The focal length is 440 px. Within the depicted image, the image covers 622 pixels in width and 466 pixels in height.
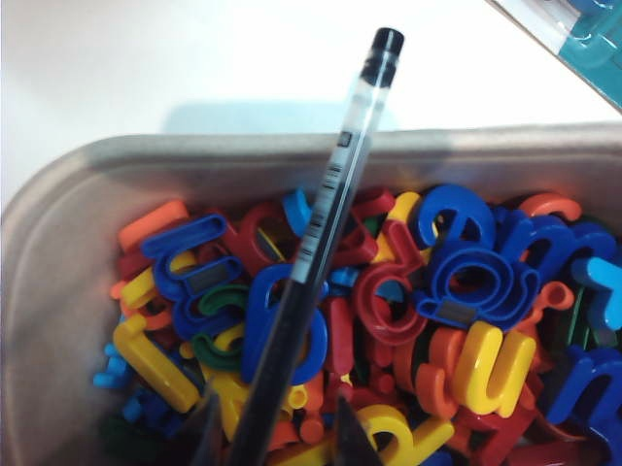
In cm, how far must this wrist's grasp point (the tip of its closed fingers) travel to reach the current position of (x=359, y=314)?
3.4

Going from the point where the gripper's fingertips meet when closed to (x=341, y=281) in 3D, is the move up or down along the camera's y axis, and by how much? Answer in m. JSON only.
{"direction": "up", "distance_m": 0.023}

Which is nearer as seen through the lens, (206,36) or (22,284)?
(22,284)

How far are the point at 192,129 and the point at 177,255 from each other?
50mm

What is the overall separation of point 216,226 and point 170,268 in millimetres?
17

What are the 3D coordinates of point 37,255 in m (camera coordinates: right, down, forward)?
(-0.070, 0.006, 0.112)

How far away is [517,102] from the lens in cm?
15.1

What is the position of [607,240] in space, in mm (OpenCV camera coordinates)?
(79, 2, 121)

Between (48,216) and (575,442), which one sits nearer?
(48,216)

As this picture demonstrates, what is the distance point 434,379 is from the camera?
11.3 cm

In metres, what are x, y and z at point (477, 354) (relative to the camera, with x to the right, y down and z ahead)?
(0.041, 0.032, 0.114)

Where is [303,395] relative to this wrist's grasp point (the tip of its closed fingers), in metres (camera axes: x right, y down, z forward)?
(0.005, 0.008, 0.027)

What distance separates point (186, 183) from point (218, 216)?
1.3 centimetres

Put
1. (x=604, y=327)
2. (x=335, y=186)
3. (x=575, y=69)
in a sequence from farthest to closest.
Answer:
(x=575, y=69) → (x=604, y=327) → (x=335, y=186)

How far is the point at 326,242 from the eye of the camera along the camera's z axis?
0.300ft

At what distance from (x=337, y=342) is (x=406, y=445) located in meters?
0.03

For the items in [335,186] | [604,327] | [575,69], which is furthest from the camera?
[575,69]

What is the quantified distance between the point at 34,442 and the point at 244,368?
0.06m

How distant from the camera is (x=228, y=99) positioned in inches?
6.03

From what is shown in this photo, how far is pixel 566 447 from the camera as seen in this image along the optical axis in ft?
0.43

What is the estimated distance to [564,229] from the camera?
0.390ft

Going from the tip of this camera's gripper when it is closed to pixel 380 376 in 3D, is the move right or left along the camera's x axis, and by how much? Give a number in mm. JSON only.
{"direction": "right", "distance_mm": 27}

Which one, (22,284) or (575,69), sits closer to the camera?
(22,284)

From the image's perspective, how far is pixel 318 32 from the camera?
15.3 centimetres

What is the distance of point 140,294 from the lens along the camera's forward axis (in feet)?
0.42

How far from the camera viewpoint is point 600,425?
0.400 ft
